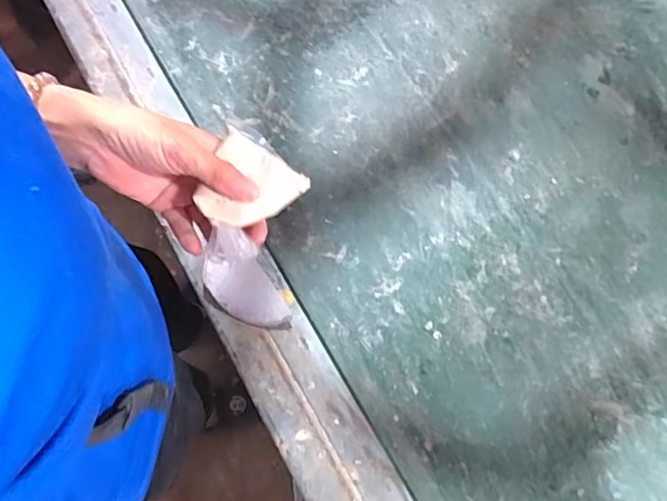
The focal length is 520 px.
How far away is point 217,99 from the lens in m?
0.61

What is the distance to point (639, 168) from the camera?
1.978 feet

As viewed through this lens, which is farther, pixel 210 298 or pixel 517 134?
pixel 517 134

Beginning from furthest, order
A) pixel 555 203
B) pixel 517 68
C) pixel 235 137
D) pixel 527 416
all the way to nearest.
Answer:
pixel 517 68 → pixel 555 203 → pixel 527 416 → pixel 235 137

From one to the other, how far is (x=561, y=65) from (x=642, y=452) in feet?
1.46

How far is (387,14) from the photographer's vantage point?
0.66 metres

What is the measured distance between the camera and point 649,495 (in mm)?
485

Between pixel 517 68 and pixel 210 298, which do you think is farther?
pixel 517 68

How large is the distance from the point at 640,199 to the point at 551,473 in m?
0.32

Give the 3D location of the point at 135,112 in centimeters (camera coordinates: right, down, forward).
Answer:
(-12.9, -9.0, 33.7)

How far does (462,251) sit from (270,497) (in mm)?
765

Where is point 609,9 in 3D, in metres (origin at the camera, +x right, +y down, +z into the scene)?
(0.356, -0.311, 0.678)

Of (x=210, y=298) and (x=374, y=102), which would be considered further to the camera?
(x=374, y=102)

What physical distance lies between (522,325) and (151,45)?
53.9 centimetres

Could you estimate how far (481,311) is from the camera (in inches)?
21.22

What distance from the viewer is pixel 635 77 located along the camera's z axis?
642 mm

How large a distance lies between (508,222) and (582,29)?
296 millimetres

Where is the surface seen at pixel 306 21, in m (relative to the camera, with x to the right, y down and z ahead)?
(-0.034, -0.289, 0.656)

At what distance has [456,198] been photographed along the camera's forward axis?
579 millimetres

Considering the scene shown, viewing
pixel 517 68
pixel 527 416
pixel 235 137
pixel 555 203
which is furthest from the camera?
pixel 517 68

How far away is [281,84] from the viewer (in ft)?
2.04

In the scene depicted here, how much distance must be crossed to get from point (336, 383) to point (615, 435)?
0.27 meters

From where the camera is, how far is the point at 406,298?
54.0 centimetres
